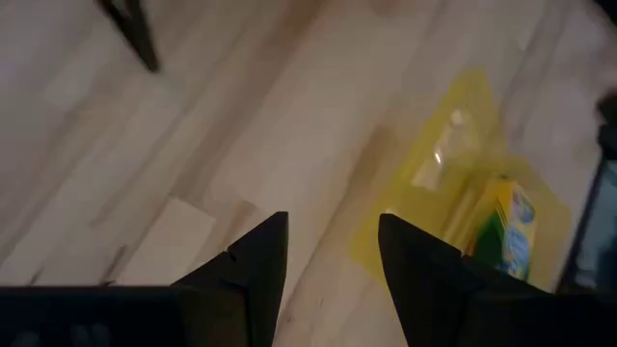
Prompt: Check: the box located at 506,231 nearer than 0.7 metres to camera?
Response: yes

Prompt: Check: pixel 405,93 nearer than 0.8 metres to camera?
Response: yes

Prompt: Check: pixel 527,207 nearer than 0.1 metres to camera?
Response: no

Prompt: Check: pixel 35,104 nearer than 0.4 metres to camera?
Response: yes

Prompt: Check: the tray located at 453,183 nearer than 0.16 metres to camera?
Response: no

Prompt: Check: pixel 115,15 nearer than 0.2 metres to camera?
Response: no

